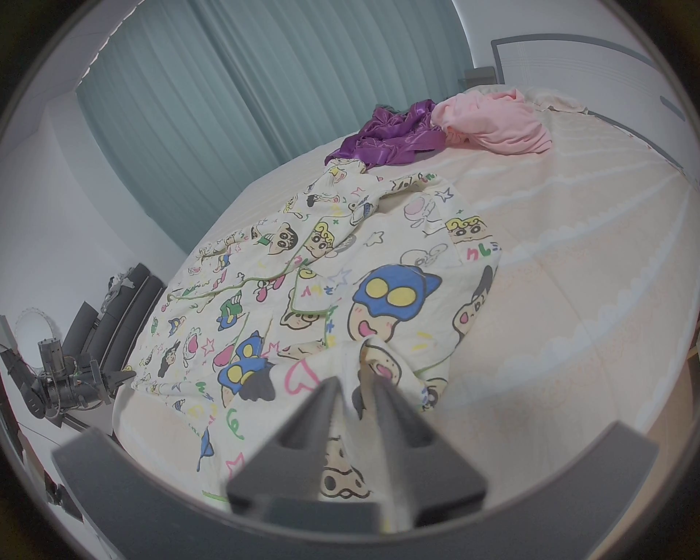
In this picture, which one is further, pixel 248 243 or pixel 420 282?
pixel 248 243

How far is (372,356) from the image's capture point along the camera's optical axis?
0.262 feet

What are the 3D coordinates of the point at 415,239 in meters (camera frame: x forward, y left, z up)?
(0.166, -0.060, 0.037)

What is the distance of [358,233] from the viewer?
206 millimetres

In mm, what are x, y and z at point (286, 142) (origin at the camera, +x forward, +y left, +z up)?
(1198, 480, 1042)

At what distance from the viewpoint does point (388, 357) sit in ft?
0.258

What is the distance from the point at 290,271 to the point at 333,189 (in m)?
0.173

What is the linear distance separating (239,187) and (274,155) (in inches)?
17.10

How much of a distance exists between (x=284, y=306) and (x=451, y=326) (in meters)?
0.139

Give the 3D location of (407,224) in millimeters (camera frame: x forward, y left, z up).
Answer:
(183, -59, 56)

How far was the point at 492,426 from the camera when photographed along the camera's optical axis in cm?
6.4

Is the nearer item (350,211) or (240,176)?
(350,211)

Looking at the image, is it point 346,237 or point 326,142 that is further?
point 326,142

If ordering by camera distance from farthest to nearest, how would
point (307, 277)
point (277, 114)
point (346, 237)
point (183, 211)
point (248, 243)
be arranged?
point (183, 211)
point (277, 114)
point (248, 243)
point (346, 237)
point (307, 277)

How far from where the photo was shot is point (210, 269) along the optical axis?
330 mm

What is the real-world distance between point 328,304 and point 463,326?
0.319ft

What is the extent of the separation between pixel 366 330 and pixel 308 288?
8.1 cm

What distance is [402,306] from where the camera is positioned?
0.304 feet

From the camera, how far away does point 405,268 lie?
0.100 meters

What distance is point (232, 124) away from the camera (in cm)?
102.7

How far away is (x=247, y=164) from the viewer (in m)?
1.278

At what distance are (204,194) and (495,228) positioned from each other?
6.766 feet

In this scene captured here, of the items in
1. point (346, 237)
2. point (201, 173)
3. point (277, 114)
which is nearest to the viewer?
point (346, 237)
